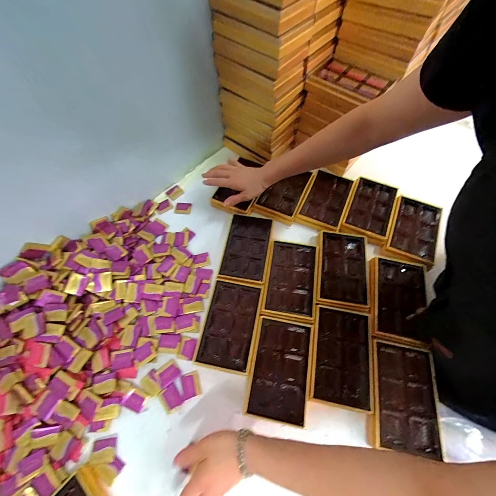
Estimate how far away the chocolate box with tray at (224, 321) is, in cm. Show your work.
Edge pixels: (236, 283), (218, 369)
Real size ~ 17.2 cm
Apparent size = sqrt((236 - 218)**2 + (369 - 283)**2) = 88 px
Focal length ~ 240 px
Depth = focal length * real size / apparent size = 240 * 17.2 / 88 = 46.9 cm
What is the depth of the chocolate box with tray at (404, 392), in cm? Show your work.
Edge pixels: (411, 347), (404, 452)
Real size ~ 18.2 cm
Apparent size = sqrt((411 - 404)**2 + (452 - 347)**2) = 105 px
Depth = focal length * real size / apparent size = 240 * 18.2 / 105 = 41.6 cm
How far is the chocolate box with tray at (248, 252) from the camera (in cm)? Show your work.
Edge pixels: (251, 216), (240, 280)
Real size ~ 14.8 cm
Apparent size = sqrt((251 - 240)**2 + (280 - 216)**2) = 65 px
Depth = focal length * real size / apparent size = 240 * 14.8 / 65 = 54.6 cm
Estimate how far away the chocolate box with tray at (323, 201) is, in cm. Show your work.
Edge pixels: (333, 174), (315, 228)
Real size ~ 14.0 cm
Apparent size = sqrt((333 - 315)**2 + (228 - 174)**2) = 57 px
Depth = focal length * real size / apparent size = 240 * 14.0 / 57 = 58.9 cm
